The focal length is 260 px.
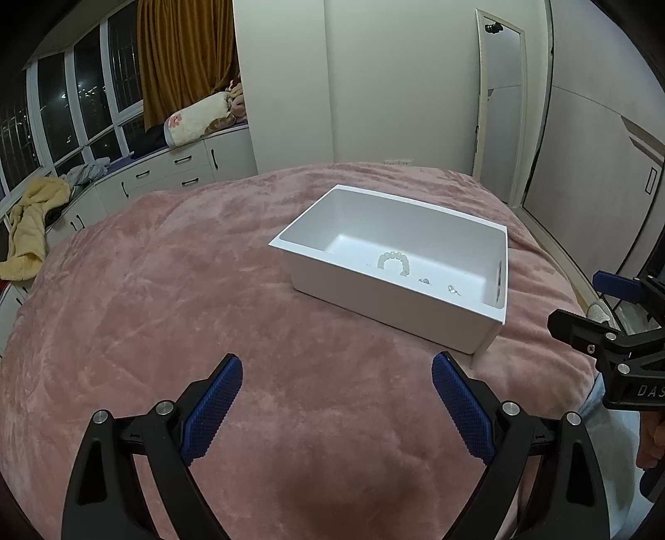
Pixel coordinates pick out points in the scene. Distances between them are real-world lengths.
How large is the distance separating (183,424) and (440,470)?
10.04 inches

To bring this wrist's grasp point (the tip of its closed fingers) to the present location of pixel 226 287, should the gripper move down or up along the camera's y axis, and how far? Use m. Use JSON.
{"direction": "up", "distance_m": 0.033}

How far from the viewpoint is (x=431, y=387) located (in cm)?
26.3

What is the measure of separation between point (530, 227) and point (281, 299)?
182.5 cm

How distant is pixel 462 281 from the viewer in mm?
372

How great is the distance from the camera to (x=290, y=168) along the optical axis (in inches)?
26.93

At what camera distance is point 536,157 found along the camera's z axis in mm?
1151

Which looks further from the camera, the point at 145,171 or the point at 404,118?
the point at 145,171

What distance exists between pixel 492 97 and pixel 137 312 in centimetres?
183.1

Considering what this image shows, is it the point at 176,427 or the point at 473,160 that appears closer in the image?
the point at 176,427

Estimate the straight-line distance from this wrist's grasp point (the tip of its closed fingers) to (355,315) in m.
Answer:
0.215

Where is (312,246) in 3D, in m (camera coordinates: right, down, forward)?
(-0.036, -0.062, 0.403)

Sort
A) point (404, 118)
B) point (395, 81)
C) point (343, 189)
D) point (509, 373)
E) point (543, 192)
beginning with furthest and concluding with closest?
point (543, 192) → point (404, 118) → point (395, 81) → point (343, 189) → point (509, 373)

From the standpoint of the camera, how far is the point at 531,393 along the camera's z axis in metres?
0.220

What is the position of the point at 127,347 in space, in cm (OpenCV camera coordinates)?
(-32.8, 9.6, 29.5)

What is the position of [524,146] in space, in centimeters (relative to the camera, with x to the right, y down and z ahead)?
(119.7, -88.4, 110.4)

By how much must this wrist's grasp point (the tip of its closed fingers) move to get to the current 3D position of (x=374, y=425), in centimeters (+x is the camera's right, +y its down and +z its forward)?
(4.2, 11.5, 11.3)

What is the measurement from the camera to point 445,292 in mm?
237

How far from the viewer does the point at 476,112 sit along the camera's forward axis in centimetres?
101.4

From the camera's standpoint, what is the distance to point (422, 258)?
0.411 m

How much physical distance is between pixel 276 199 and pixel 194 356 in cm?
39.1

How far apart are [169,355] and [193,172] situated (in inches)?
59.01

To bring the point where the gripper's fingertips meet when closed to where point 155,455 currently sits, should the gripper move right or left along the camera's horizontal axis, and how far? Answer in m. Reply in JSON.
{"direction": "left", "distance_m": 0.050}

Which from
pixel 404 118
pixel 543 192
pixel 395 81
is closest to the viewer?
pixel 395 81

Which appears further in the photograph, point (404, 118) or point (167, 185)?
point (167, 185)

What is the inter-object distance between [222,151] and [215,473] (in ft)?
5.206

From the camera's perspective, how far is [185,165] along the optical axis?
4.262 ft
